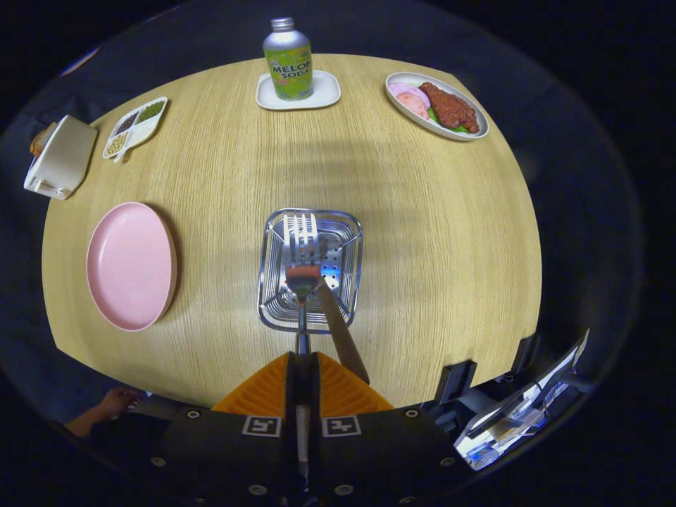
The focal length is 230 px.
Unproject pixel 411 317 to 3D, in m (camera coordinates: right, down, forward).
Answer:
(0.094, 0.089, 0.268)

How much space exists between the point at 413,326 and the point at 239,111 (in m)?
0.448

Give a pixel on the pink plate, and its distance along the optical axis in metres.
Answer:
[132, 265], 0.238 metres

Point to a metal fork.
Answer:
(302, 247)

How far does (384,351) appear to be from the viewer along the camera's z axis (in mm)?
264

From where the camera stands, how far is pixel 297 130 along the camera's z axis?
28.4cm

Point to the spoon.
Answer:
[341,331]

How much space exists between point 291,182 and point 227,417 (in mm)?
279

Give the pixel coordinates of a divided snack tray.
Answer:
(135,127)

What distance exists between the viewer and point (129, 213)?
0.764 ft

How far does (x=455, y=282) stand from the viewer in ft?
0.904

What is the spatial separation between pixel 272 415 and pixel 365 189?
0.275 meters

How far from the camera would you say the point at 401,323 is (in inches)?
10.51

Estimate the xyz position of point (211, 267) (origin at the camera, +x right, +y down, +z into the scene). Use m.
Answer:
(-0.156, 0.020, 0.256)

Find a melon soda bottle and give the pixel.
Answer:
(288, 59)

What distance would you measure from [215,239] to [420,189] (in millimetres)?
276

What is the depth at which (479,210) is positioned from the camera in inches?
11.33

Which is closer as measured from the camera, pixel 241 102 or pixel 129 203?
pixel 129 203

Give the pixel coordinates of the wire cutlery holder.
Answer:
[267, 280]

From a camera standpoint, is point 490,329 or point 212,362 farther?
point 490,329

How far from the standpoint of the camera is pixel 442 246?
278 millimetres

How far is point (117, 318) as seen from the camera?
0.217 m
